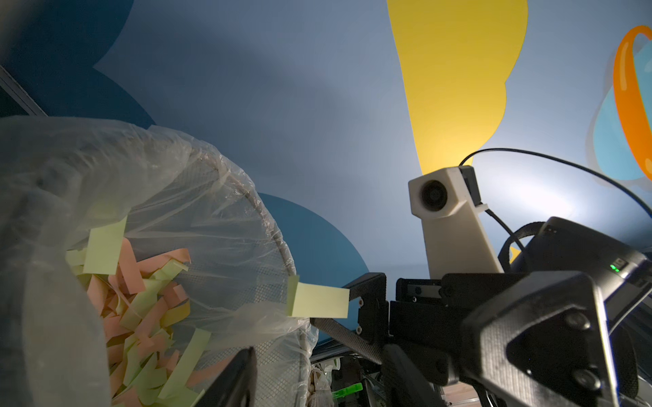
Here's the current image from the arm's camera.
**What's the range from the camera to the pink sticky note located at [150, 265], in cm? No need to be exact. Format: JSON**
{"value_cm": 28}

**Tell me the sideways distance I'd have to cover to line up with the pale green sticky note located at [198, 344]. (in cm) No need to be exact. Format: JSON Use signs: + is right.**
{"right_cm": -15}

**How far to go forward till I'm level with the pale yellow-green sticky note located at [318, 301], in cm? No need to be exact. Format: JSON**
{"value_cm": 4}

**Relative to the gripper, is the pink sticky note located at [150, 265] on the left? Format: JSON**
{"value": true}

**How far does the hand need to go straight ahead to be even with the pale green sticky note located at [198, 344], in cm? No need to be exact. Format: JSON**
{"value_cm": 12}

